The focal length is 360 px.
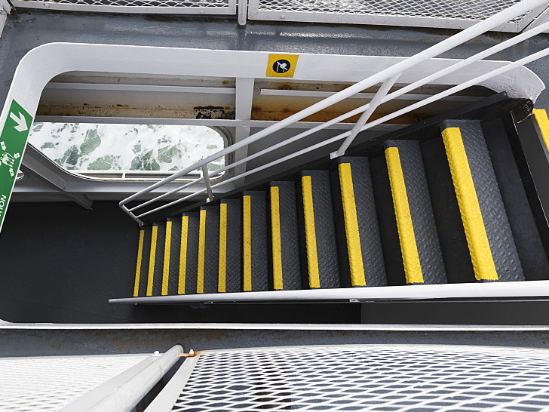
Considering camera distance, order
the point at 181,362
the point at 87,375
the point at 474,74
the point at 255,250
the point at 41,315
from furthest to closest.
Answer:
the point at 41,315, the point at 255,250, the point at 474,74, the point at 181,362, the point at 87,375

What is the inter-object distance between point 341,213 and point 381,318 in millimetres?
930

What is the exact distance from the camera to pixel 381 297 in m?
1.11

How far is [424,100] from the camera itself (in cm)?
182

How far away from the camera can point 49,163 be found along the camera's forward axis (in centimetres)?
362

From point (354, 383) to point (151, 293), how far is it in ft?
11.6

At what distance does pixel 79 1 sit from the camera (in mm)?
1925

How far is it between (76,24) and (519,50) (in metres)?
2.64

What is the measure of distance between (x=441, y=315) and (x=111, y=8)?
2766 mm

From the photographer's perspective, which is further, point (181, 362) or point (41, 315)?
point (41, 315)

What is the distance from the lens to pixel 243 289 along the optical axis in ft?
10.3

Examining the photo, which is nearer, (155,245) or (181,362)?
(181,362)

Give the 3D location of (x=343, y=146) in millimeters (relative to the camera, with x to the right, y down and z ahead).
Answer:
(470, -411, 2535)

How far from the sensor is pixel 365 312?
10.9ft

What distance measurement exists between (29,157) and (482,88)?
12.8 feet

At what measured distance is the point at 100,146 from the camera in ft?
12.9

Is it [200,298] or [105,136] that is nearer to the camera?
[200,298]

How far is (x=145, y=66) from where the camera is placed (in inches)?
84.3

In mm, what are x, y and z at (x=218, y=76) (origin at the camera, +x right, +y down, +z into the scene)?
(-367, -830, 2271)

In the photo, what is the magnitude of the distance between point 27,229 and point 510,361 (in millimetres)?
4862

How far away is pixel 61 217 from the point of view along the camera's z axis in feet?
14.2

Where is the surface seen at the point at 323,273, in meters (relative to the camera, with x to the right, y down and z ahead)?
(0.34, 0.48, 2.56)

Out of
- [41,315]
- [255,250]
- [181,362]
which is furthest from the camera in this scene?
[41,315]
